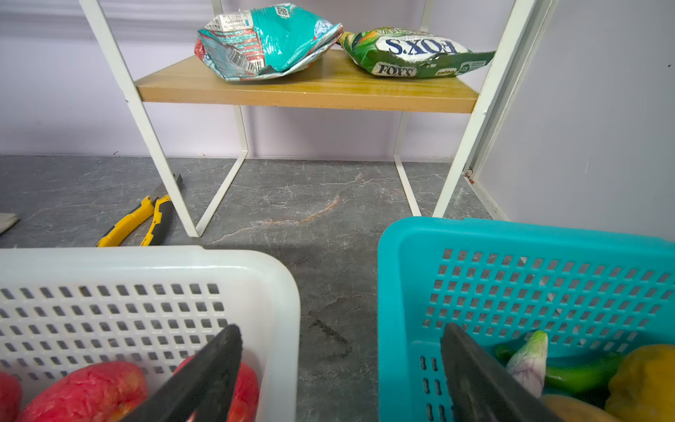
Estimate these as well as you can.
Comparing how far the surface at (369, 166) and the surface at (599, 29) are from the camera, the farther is the surface at (369, 166).
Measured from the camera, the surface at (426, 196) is 0.368 metres away.
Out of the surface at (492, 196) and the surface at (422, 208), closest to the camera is the surface at (422, 208).
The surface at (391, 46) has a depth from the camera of 0.210 metres.
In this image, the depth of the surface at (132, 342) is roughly 0.158 metres.
